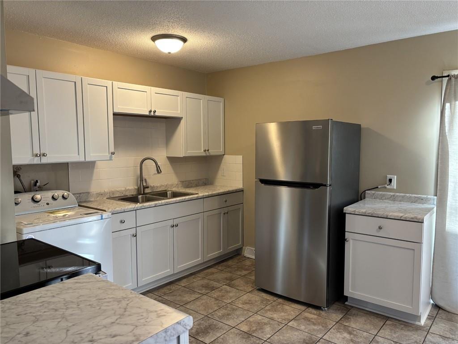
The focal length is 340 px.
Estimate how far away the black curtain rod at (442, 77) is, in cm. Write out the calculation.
Endpoints: (430, 78), (449, 74)
True size ≈ 16.7 cm
Apparent size = √((449 - 430)² + (78 - 74)²) = 19 px
Distance from the camera = focal length × true size / apparent size = 340 × 16.7 / 19 = 298.8 cm
